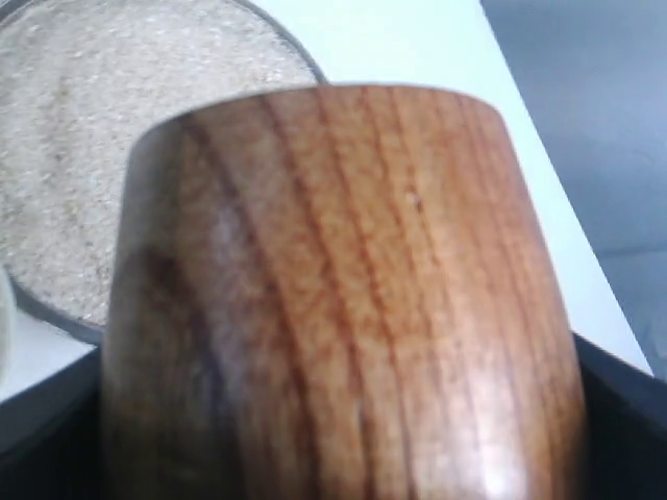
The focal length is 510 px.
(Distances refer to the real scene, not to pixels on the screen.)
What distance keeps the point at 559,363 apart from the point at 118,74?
0.27 meters

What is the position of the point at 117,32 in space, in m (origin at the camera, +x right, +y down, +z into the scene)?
(-0.117, -0.107, 0.281)

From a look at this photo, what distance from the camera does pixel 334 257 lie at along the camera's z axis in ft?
0.22

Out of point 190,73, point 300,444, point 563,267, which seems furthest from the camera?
point 563,267

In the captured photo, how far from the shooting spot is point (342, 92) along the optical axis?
73 millimetres

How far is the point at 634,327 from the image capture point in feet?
2.26

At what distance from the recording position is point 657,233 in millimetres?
640

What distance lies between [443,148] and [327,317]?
31 millimetres

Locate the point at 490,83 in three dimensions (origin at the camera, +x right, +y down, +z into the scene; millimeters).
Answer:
(155, -143, 508)

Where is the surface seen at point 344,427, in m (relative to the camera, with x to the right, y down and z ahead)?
(0.001, 0.023, 0.061)

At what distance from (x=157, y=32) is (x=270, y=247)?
269 mm

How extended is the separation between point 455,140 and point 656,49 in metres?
0.65

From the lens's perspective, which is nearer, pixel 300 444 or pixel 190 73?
pixel 300 444

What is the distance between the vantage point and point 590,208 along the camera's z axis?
0.70m

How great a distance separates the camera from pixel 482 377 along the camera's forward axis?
66 mm

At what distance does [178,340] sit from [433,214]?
38 millimetres

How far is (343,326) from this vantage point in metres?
0.06

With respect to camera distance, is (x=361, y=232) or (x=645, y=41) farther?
(x=645, y=41)

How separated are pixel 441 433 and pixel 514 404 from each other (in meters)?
0.01

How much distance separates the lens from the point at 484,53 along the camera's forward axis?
1.687 feet

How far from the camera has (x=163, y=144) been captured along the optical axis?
79 mm

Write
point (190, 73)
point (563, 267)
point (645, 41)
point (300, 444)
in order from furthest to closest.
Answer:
point (645, 41) > point (563, 267) > point (190, 73) > point (300, 444)

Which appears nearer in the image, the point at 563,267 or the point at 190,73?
the point at 190,73
